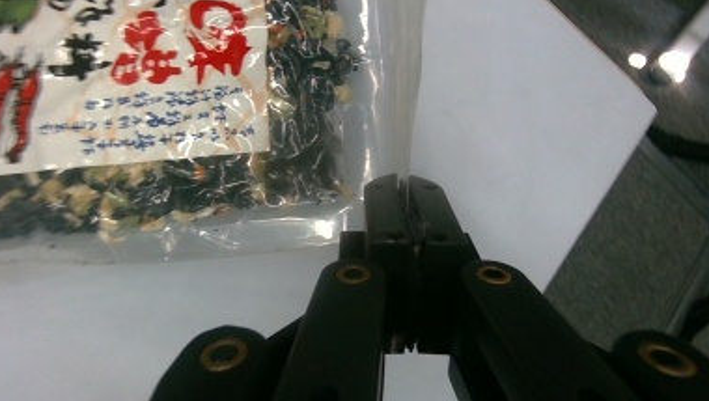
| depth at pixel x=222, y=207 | 7.8 in |
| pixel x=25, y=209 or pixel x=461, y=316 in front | Pixel x=461, y=316 |
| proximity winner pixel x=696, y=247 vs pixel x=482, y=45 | Pixel x=482, y=45 |
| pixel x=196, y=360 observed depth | 2.2 in |
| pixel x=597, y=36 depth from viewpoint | 45.5 in |
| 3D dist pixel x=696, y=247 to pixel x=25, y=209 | 57.0 in |
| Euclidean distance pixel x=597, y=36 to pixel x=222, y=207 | 52.1 in |
